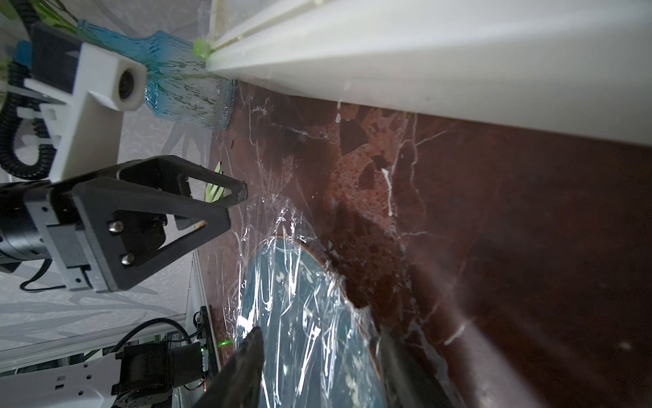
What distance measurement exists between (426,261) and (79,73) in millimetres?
221

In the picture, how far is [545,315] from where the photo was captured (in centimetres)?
7.9

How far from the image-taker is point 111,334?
0.678 meters

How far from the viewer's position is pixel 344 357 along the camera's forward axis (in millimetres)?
146

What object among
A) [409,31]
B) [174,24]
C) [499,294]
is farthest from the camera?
[174,24]

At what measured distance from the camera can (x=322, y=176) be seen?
18.5cm

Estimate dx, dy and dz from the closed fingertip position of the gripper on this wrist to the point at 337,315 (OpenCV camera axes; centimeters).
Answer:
(1.2, 1.8, 5.8)

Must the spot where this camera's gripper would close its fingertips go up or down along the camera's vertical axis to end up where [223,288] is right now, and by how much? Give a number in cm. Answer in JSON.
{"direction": "down", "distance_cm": 9.0}

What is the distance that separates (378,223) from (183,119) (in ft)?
1.300

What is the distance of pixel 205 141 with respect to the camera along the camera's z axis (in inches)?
22.69

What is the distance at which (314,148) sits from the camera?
195 millimetres

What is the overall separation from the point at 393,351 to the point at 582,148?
0.087m

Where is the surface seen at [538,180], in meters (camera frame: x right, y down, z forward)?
(0.079, -0.008, 0.082)

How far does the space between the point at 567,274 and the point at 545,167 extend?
34 millimetres

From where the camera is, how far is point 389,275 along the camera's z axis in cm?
13.1

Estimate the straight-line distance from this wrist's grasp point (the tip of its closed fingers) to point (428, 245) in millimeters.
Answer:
65

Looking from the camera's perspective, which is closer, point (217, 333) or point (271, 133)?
point (271, 133)

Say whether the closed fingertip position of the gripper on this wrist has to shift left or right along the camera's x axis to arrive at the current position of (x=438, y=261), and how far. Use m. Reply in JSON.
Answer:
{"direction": "right", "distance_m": 0.057}

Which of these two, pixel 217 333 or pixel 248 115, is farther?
pixel 217 333

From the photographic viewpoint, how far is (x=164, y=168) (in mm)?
209

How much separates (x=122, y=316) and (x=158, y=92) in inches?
26.14

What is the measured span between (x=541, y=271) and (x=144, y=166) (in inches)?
9.96

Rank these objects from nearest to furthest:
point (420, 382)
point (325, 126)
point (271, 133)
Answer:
point (420, 382), point (325, 126), point (271, 133)

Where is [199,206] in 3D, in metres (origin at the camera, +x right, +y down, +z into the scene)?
(-0.078, 0.001, 0.150)

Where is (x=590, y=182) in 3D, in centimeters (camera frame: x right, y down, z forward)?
(8.6, -0.7, 7.2)

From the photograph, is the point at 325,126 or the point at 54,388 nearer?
the point at 325,126

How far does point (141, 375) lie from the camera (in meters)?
0.383
